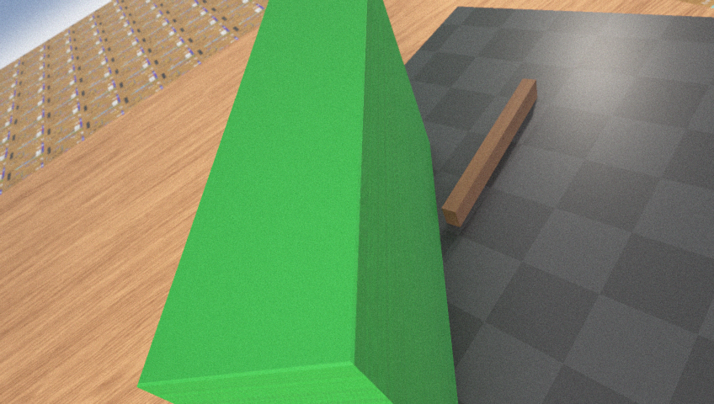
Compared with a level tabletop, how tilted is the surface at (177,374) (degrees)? 0
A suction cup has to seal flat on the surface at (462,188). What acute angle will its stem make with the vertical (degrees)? 1
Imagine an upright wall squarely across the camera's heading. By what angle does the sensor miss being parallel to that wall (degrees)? 45
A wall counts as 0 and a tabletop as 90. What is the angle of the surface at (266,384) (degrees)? 0
